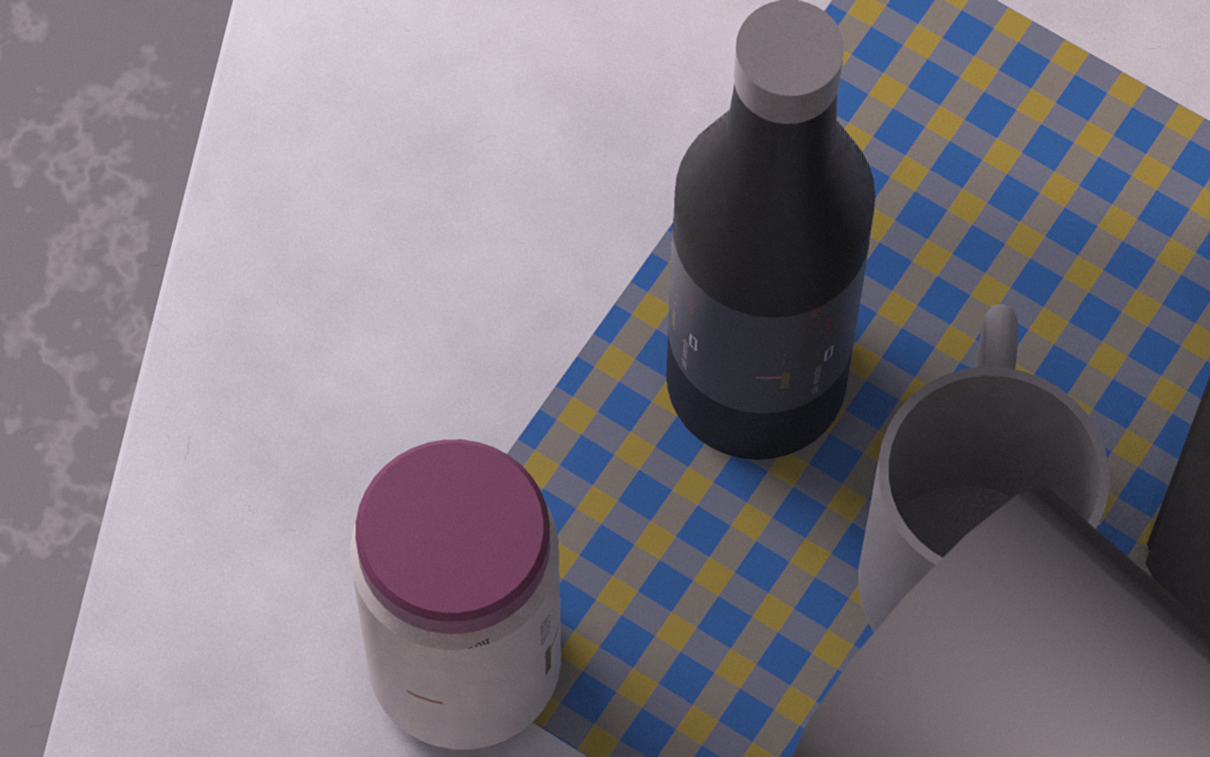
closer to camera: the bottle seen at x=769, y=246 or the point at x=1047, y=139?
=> bottle seen at x=769, y=246
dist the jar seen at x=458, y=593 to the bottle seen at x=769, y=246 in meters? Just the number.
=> 0.14
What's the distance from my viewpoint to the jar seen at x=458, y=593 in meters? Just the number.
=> 1.13
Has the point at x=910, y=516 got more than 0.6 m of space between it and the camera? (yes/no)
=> Yes
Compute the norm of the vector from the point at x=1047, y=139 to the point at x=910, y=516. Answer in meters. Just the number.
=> 0.15
